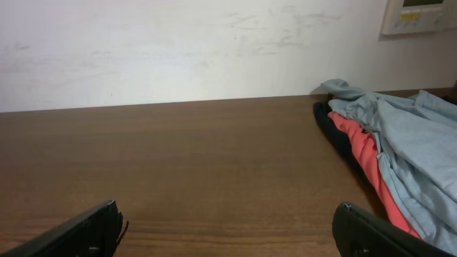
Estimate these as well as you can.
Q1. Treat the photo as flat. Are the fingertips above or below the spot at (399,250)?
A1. above

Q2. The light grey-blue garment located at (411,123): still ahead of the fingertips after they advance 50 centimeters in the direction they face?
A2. no

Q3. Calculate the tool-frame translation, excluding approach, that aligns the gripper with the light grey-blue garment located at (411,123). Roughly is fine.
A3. right by 28 centimeters and down by 7 centimeters

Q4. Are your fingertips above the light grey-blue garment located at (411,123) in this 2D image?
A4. no

